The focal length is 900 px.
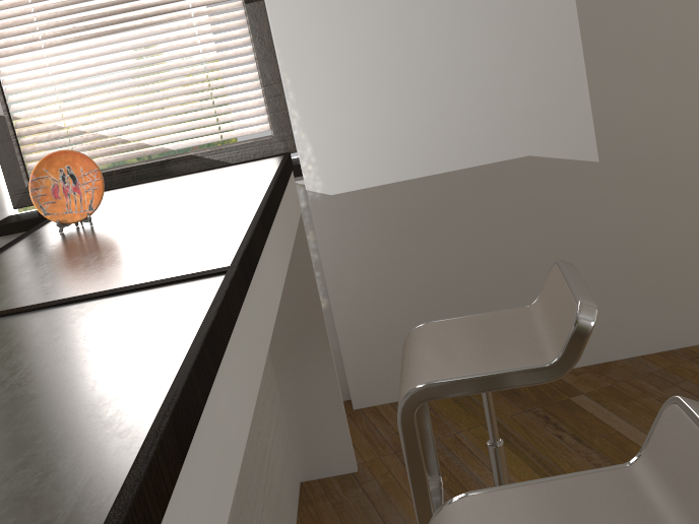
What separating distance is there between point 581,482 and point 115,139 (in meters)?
2.80

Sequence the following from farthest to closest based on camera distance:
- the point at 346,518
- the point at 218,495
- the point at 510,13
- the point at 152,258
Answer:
the point at 510,13, the point at 346,518, the point at 152,258, the point at 218,495

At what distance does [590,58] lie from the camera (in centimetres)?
332

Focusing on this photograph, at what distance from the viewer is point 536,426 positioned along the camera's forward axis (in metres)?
3.20

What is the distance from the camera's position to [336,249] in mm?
3493

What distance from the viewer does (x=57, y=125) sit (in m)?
3.68

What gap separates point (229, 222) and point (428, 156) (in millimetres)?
1647

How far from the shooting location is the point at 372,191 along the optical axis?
3.44 meters

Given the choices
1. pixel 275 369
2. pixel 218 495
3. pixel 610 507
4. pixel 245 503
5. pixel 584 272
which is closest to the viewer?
pixel 218 495

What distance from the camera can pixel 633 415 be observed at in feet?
10.3

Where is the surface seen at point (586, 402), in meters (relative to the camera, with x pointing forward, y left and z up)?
(3.30, -0.87, -0.52)

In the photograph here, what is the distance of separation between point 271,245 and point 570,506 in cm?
93

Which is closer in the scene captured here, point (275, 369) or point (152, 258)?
point (152, 258)

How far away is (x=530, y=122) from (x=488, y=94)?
0.63ft

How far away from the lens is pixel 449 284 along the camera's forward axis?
353 centimetres

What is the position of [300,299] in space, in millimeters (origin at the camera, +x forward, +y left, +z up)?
(2979, 163, -123)

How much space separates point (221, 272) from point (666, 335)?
261cm

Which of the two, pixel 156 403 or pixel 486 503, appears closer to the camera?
pixel 156 403

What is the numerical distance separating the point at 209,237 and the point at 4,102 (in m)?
2.26

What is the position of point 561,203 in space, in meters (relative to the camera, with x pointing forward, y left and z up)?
(3.45, -0.81, 0.22)

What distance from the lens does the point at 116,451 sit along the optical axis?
837 mm

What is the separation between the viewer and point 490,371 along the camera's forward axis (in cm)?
185

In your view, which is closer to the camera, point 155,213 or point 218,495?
point 218,495
